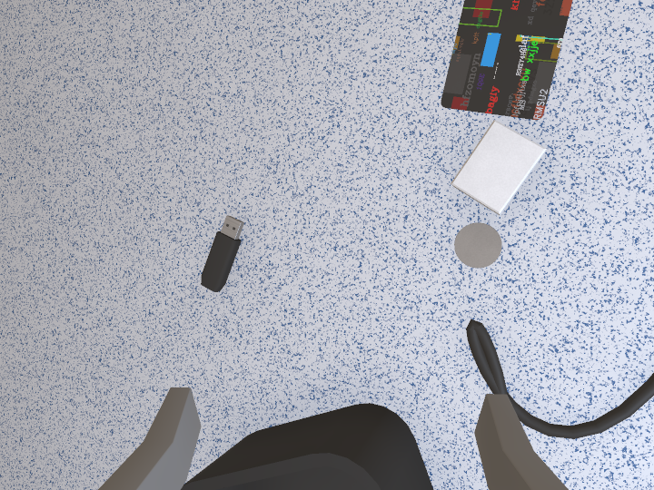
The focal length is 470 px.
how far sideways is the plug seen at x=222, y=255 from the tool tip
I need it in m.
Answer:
0.076 meters left to line up with the plug seen at x=222, y=255.
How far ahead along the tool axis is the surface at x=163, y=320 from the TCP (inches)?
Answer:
6.2 inches ahead.
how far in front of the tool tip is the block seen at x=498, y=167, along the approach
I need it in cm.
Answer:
Something like 13.9 centimeters.
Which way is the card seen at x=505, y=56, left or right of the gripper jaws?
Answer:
Right, as far as I can tell.
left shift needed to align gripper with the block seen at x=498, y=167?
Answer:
no
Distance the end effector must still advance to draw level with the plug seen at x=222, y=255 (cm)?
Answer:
Approximately 16.4 centimeters.
